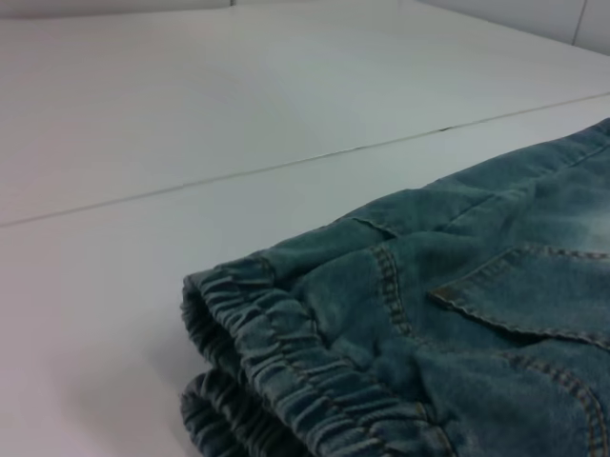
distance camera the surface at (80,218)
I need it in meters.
0.387 m
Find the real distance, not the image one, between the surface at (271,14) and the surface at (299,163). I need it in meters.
0.605 m
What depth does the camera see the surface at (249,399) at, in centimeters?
24.5 cm
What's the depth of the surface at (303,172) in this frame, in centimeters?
47.3 cm
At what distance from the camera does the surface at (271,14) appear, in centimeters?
100.3 cm
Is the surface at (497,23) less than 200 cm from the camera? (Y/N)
Y
